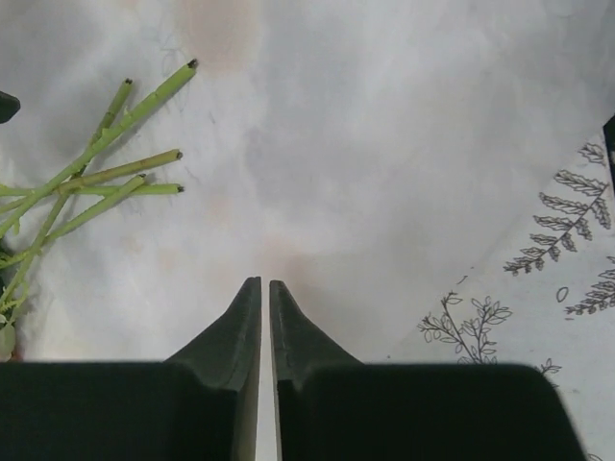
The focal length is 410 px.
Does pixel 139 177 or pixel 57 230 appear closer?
pixel 139 177

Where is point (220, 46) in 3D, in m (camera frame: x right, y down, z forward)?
(-0.034, -0.072, 0.160)

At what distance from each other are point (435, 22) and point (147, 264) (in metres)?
0.194

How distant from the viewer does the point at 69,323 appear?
331 millimetres

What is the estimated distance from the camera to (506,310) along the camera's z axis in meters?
0.137

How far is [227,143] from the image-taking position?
17.5cm

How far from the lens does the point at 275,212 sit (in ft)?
0.571

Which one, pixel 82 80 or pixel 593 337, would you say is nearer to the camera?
pixel 593 337

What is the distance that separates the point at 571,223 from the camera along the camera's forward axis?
0.391 ft

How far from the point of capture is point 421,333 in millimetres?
156

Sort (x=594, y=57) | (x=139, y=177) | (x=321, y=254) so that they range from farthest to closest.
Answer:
1. (x=139, y=177)
2. (x=321, y=254)
3. (x=594, y=57)

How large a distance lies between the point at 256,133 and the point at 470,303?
0.101m

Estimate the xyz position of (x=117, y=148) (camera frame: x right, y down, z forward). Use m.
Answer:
(-0.103, -0.045, 0.217)

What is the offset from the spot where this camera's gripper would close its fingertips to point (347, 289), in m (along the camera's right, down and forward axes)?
(0.030, 0.003, 0.019)

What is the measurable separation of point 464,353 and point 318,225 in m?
0.070

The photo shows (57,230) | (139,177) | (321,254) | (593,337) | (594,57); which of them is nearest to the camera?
(594,57)

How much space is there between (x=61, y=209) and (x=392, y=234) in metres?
0.233

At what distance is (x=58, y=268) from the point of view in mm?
306

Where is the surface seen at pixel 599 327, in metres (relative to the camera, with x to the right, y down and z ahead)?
(0.083, 0.028, 0.124)

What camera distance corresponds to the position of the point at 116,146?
0.217m

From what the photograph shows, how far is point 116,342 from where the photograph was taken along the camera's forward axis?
0.296 metres

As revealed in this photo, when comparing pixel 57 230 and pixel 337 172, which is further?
pixel 57 230

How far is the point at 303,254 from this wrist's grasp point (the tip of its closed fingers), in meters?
0.030

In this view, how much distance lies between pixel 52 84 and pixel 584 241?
0.266 meters

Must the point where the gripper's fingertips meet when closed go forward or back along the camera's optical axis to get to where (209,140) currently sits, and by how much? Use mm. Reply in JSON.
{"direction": "forward", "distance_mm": 32}

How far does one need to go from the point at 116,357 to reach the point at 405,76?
0.943 feet

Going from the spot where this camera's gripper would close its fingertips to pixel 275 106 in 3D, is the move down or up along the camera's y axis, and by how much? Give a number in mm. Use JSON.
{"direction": "up", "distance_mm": 67}
